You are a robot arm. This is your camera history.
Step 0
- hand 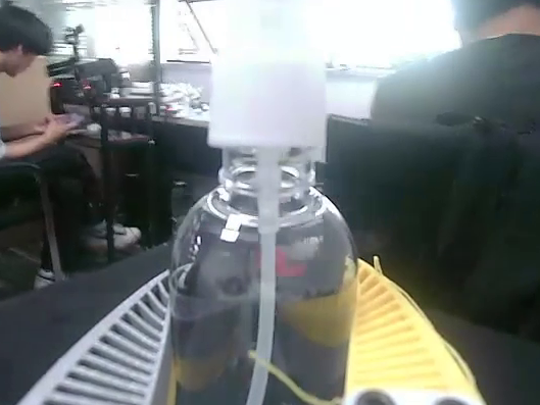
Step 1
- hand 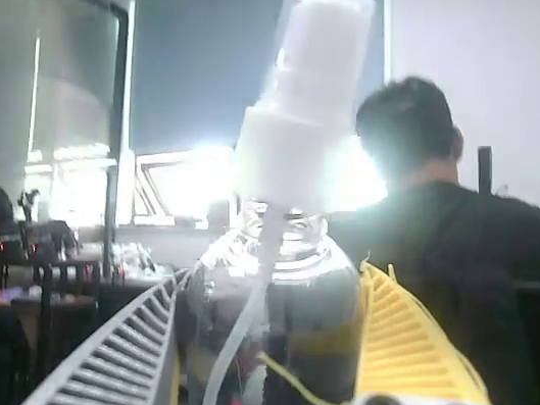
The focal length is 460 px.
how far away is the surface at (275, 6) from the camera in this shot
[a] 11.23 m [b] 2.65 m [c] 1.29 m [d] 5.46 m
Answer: b
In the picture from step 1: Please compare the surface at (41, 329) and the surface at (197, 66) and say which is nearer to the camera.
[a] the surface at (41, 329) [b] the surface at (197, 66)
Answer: a
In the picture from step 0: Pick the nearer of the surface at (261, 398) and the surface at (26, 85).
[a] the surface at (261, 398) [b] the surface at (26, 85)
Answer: a
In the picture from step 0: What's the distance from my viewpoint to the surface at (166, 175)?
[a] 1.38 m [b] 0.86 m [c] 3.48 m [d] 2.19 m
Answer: d
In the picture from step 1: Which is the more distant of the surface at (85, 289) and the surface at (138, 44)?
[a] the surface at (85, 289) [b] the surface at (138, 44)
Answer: b
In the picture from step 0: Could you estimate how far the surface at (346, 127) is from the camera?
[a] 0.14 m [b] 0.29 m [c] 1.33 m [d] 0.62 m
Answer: d
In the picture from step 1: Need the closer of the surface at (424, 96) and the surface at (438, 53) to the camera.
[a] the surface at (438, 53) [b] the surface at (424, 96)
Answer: b
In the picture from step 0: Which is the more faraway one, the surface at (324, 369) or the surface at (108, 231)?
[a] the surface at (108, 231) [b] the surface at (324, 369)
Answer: a
